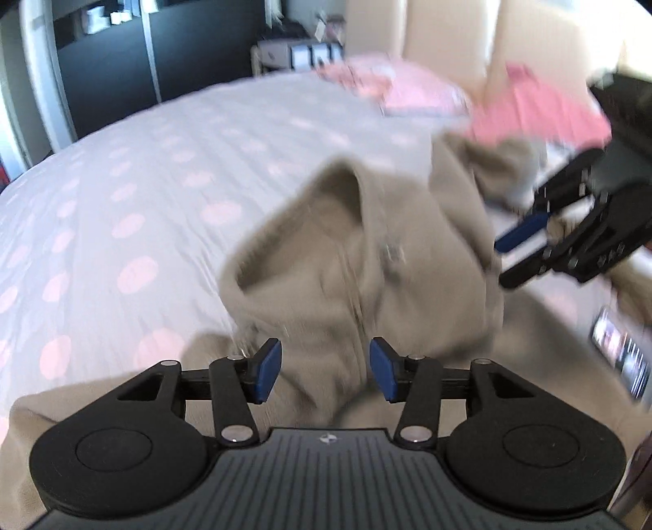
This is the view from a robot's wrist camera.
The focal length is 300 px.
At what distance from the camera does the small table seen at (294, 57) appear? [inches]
53.1
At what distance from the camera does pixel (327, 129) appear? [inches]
28.3
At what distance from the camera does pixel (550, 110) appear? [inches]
24.0
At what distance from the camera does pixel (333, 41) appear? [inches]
55.1
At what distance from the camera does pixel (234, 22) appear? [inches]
60.7
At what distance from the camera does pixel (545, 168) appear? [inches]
18.5
